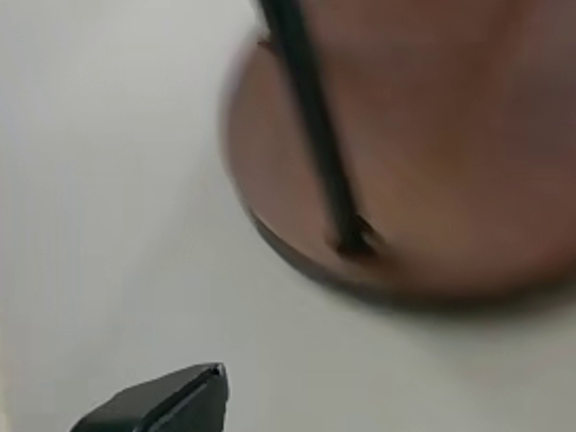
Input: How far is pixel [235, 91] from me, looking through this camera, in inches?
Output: 7.9 in
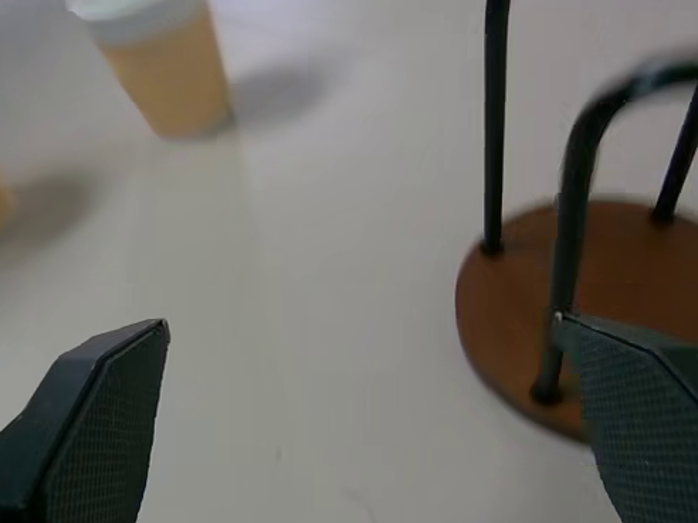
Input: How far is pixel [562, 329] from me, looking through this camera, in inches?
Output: 4.1 in
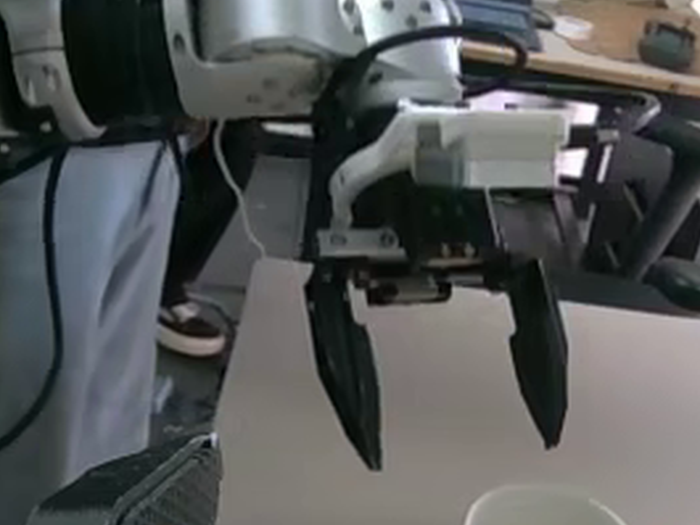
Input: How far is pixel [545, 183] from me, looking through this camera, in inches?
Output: 13.5 in
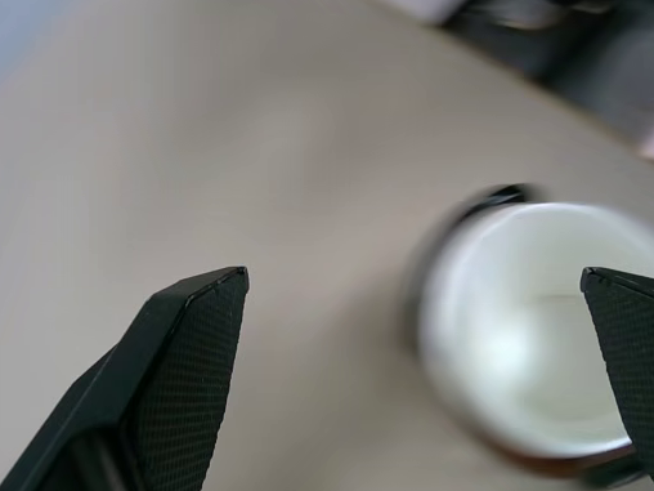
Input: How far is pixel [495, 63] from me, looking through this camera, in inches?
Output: 13.1 in
